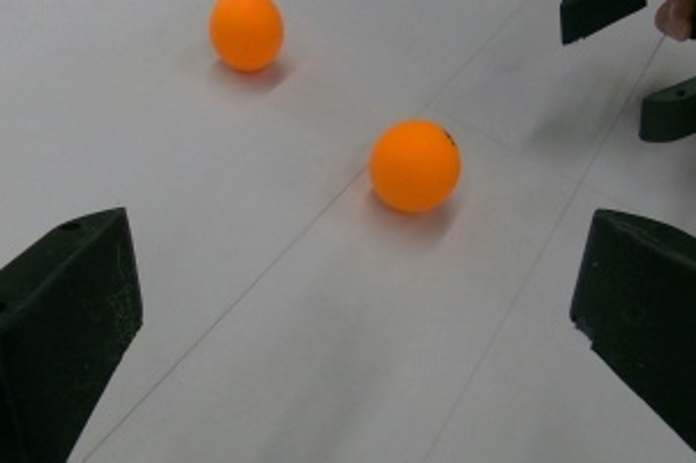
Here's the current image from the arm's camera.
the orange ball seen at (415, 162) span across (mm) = 38
